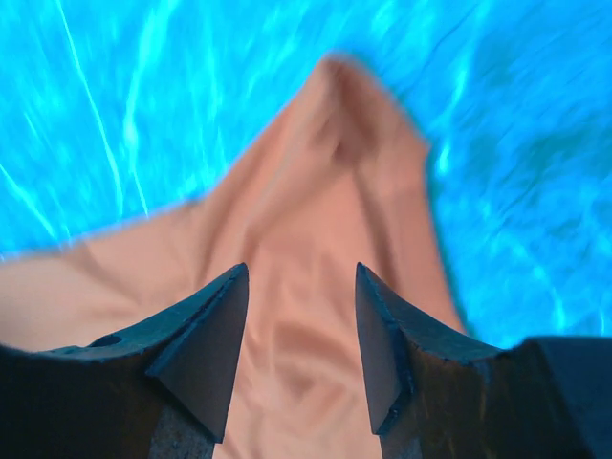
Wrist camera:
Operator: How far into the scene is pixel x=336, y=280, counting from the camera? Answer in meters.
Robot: Pixel x=336, y=280 sits about 0.244m away.
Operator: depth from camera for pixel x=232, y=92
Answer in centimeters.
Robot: It's about 23.3cm away.
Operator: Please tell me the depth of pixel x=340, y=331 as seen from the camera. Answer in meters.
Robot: Its depth is about 0.254m.
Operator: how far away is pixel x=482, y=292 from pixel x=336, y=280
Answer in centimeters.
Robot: My estimate is 8.7cm.
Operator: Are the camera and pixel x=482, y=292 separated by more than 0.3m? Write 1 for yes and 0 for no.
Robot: 0
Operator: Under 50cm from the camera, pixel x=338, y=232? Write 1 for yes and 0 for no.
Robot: 1
